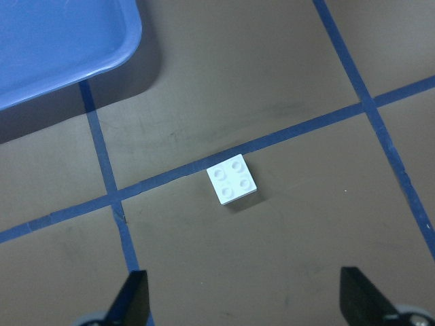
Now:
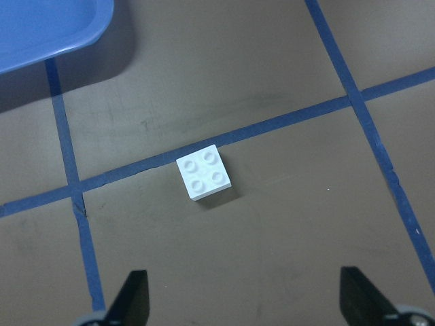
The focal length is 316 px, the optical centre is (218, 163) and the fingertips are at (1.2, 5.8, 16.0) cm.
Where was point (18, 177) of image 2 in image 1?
[61, 189]
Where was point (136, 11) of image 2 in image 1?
[160, 27]
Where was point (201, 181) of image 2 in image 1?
[230, 188]
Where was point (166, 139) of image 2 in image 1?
[194, 149]
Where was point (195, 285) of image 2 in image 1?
[228, 281]
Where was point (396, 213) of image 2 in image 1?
[408, 210]
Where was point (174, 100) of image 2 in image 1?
[200, 113]
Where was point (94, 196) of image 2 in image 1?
[131, 204]
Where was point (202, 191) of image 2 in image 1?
[231, 197]
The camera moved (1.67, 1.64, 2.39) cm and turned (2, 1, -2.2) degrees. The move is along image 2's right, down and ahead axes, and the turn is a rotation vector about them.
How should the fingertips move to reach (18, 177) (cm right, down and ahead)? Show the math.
Same point in image 1: (61, 189)
Lens distortion: small
With the camera's turn undone = (61, 189) rotated by (-2, -1, 2.2) degrees = (52, 194)
Disparity in x = 52 - 18 = 34 px
Pixels from centre = 52 - 218 = -166 px
Depth = (focal length * move right - pixels from centre * move ahead) / disparity = (316 * 1.67 - (-166) * 2.39) / 34 = (527.72 - (-396.74)) / 34 = 924.46 / 34 = 27.2 cm
Right of the camera = (x - centre x) * depth / focal length = (18 - 218) * 27.2 / 316 = -17.2 cm
Down from the camera = (y - centre y) * depth / focal length = (177 - 163) * 27.2 / 316 = 1.2 cm
Offset = (right, down, depth) - fingertips = (-17.2, 1.2, 27.2) - (1.2, 5.8, 16.0) = (-18.4, -4.6, 11.2) cm
Between the fingers? no
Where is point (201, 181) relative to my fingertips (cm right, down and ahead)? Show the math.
Same point in image 1: (230, 188)
Lens distortion: small
With the camera's turn undone = (230, 188) rotated by (-2, -1, 2.2) degrees = (223, 199)
Disparity in x = 223 - 201 = 22 px
Pixels from centre = 223 - 218 = 5 px
Depth = (focal length * move right - pixels from centre * move ahead) / disparity = (316 * 1.67 - 5 * 2.39) / 22 = (527.72 - 11.95) / 22 = 515.77 / 22 = 23.4 cm
Right of the camera = (x - centre x) * depth / focal length = (201 - 218) * 23.4 / 316 = -1.3 cm
Down from the camera = (y - centre y) * depth / focal length = (181 - 163) * 23.4 / 316 = 1.3 cm
Offset = (right, down, depth) - fingertips = (-1.3, 1.3, 23.4) - (1.2, 5.8, 16.0) = (-2.5, -4.5, 7.4) cm
Between the fingers? no
